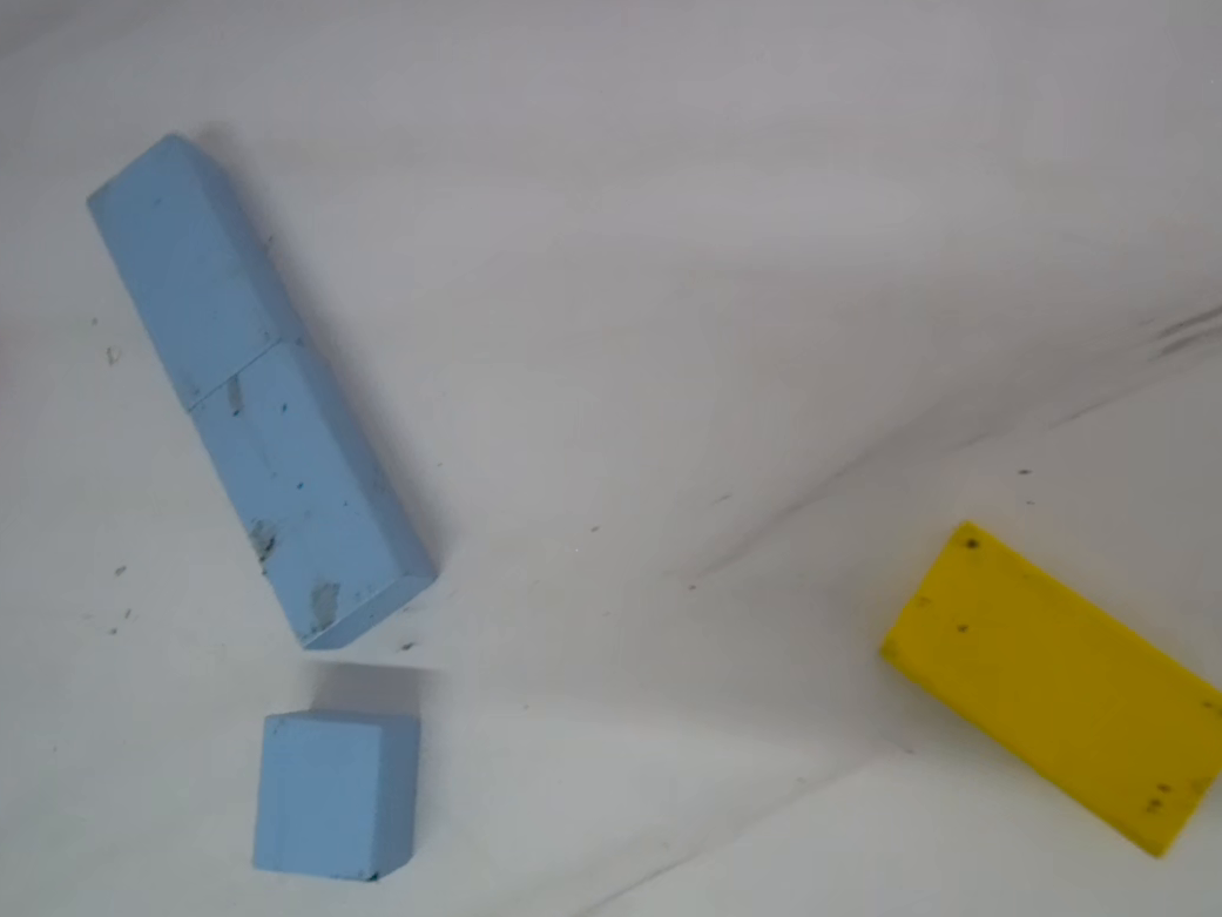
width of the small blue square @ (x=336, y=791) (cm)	3.2
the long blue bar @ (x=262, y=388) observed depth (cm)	17.8
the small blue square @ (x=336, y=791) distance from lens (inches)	6.6
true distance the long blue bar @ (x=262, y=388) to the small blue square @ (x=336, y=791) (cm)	8.6
